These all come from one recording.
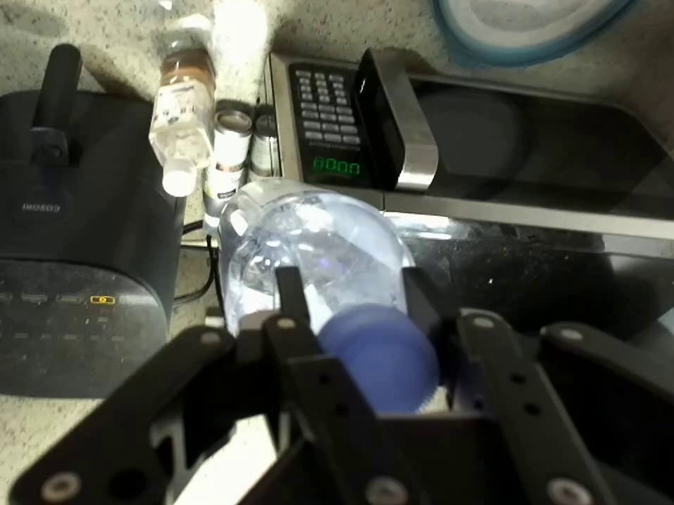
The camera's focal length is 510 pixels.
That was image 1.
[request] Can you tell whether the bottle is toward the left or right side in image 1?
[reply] left
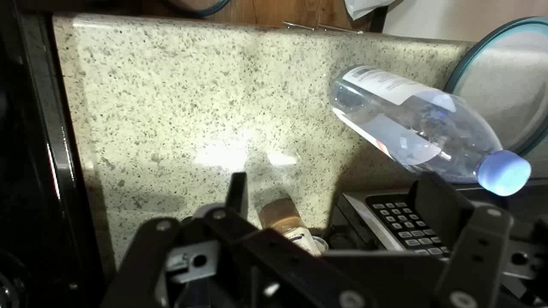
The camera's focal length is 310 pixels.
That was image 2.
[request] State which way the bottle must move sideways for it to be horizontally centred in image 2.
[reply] left
